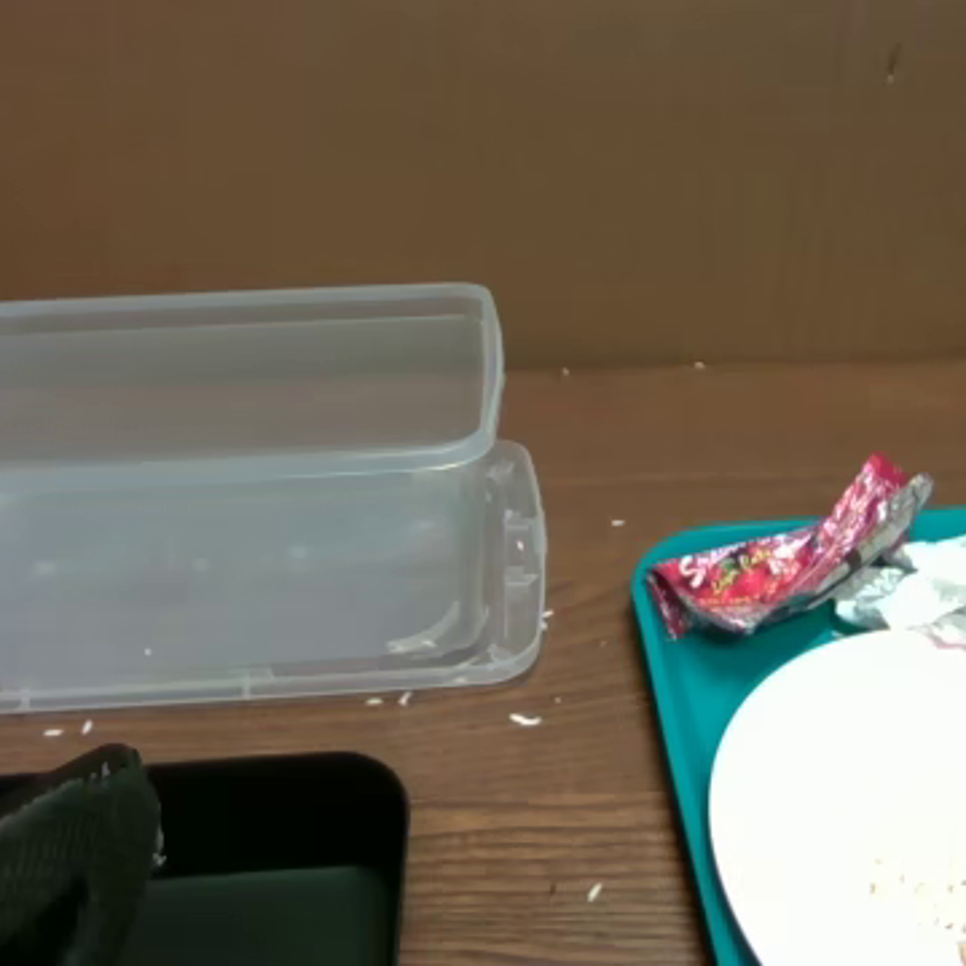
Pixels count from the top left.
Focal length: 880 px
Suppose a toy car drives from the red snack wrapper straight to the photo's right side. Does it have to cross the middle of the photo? no
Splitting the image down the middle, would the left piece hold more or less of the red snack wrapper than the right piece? less
